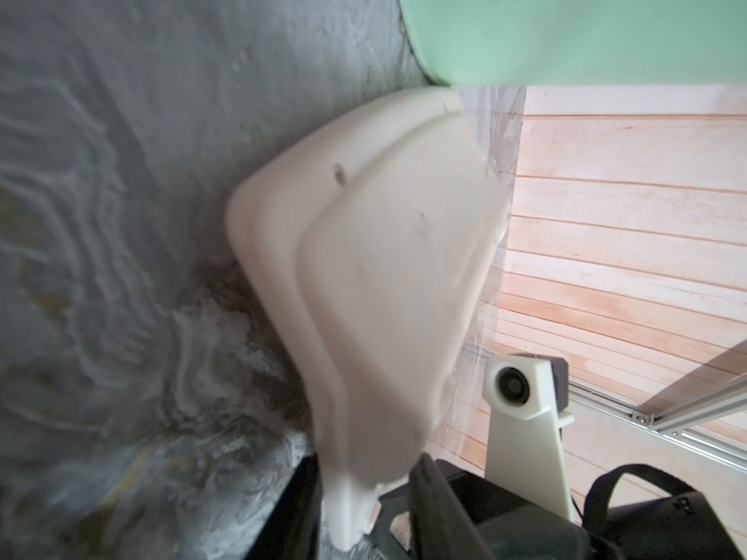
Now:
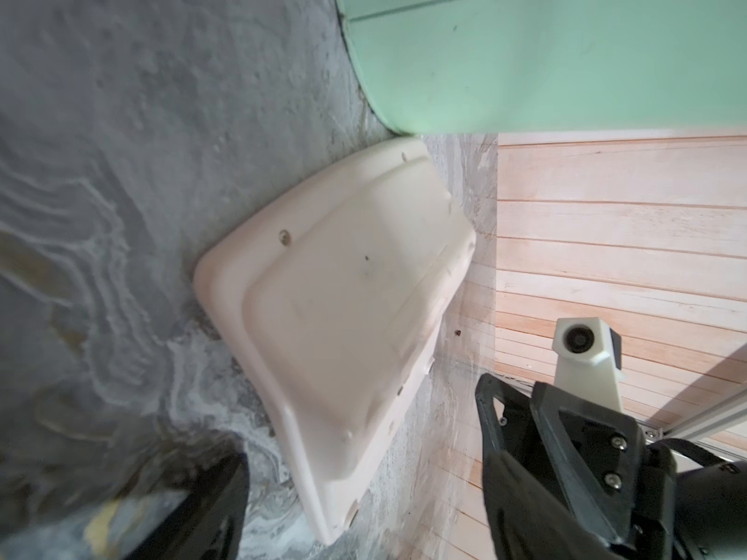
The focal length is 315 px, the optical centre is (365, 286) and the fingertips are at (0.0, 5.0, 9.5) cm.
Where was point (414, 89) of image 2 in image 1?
[461, 27]
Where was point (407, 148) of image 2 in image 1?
[447, 97]
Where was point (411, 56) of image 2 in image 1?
out of view
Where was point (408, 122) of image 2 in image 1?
[448, 67]
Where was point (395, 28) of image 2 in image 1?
out of view
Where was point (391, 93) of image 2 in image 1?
[435, 27]
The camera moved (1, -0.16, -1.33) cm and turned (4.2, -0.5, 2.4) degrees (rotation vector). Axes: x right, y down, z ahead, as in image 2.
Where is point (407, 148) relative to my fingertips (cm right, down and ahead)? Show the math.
In image 1: (447, 97)
Lens distortion: small
Corrected for the turn = (447, 97) rotated by (-4.2, 0.5, -2.4) degrees = (439, 124)
Disparity in x = 439 − 407 = 32 px
Pixels from centre = 439 − 365 = 74 px
Depth = (focal length × move right − pixels from centre × move ahead) ÷ disparity = (315 × 1 − 74 × (-1.33)) ÷ 32 = (315 − (-98.42)) ÷ 32 = 413.42 ÷ 32 = 12.9 cm
Right of the camera ≈ 1.7 cm
Down from the camera ≈ -5.3 cm
Offset = (right, down, depth) − fingertips = (1.7, -5.3, 12.9) − (0.0, 5.0, 9.5) = (1.7, -10.3, 3.4) cm
Would closing now pinch that exact spot? no
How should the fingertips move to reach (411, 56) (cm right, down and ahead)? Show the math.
In image 1: out of view, so can't triangulate
Estimated depth ≈ 9.2 cm
Right of the camera ≈ 1.4 cm
Down from the camera ≈ -6.3 cm
Offset = (right, down, depth) − fingertips = (1.4, -6.3, 9.2) − (0.0, 5.0, 9.5) = (1.4, -11.3, -0.3) cm
Would closing now pinch that exact spot? no
